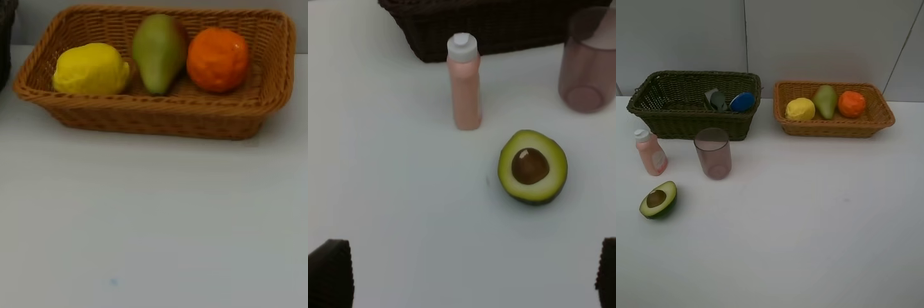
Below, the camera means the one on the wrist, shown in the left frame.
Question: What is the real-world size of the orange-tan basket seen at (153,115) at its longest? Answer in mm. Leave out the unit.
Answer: 300

